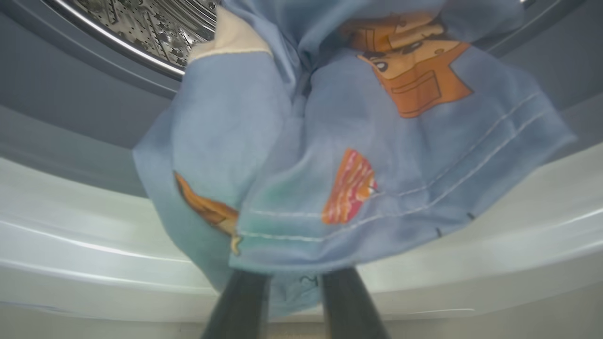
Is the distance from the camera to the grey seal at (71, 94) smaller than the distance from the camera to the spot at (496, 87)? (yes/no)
no
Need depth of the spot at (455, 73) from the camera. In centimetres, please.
8.6 cm
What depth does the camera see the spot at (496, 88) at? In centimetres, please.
7.4 cm
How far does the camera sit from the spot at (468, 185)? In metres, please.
0.069 m
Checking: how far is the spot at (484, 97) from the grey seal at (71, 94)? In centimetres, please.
16.1 cm
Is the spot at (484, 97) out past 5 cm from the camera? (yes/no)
yes
